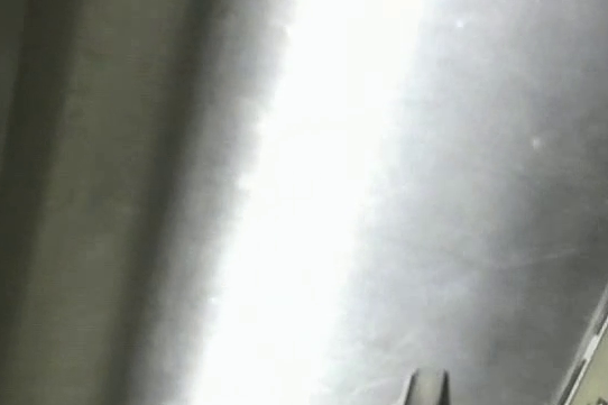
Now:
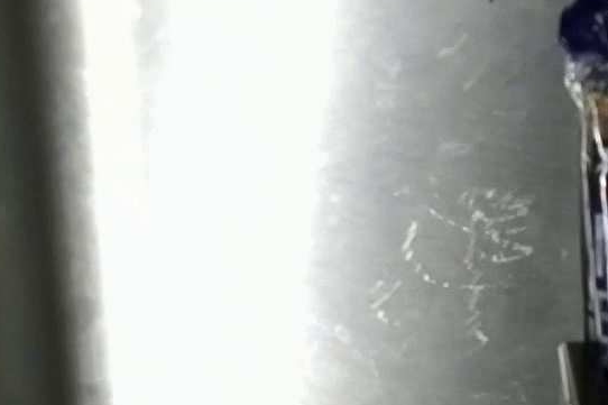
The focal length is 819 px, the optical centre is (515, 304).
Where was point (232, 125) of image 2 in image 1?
[410, 196]
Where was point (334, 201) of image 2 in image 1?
[508, 311]
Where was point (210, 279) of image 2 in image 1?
[326, 377]
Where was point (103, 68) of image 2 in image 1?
[271, 98]
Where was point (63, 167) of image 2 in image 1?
[185, 207]
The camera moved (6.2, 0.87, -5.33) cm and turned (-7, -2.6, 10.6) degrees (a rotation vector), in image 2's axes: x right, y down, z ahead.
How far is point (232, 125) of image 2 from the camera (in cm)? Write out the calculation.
Same point in image 1: (410, 196)
Lens distortion: small
With the camera's turn undone = (410, 196) rotated by (7, 2.6, -10.6) degrees = (418, 112)
Shift in x = 418 − 232 = 186 px
Pixels from centre = 418 − 515 = -97 px
Depth = (focal length × move right − pixels from centre × move ahead) ÷ shift = (819 × 6.2 − (-97) × (-5.33)) ÷ 186 = (5077.8 − 517.01) ÷ 186 = 4560.79 ÷ 186 = 24.5 cm
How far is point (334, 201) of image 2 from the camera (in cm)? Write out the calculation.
Same point in image 1: (508, 311)
Lens distortion: small
With the camera's turn undone = (508, 311) rotated by (7, 2.6, -10.6) degrees = (537, 209)
Shift in x = 537 − 334 = 203 px
Pixels from centre = 537 − 515 = 22 px
Depth = (focal length × move right − pixels from centre × move ahead) ÷ shift = (819 × 6.2 − 22 × (-5.33)) ÷ 203 = (5077.8 − (-117.26)) ÷ 203 = 5195.06 ÷ 203 = 25.6 cm
